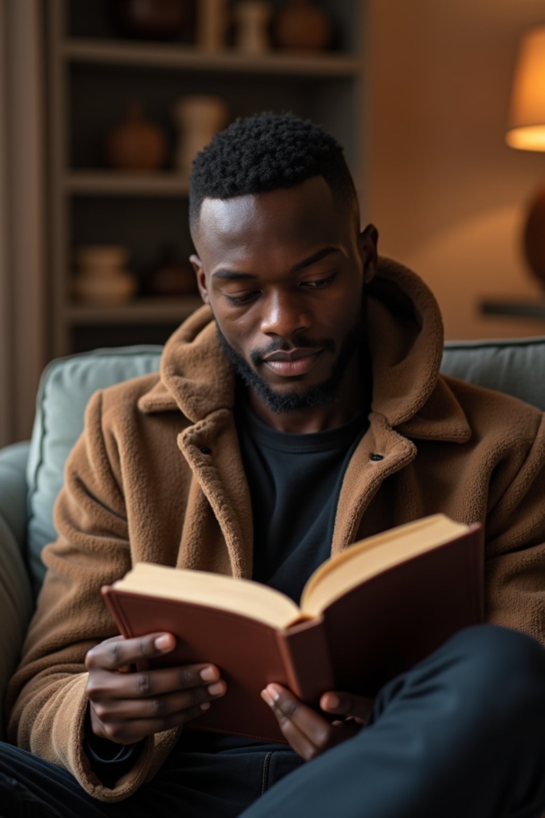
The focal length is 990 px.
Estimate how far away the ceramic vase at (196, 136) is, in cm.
288.7
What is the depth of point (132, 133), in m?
2.85
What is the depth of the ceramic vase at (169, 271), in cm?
296.5
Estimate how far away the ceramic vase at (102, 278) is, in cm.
283.8
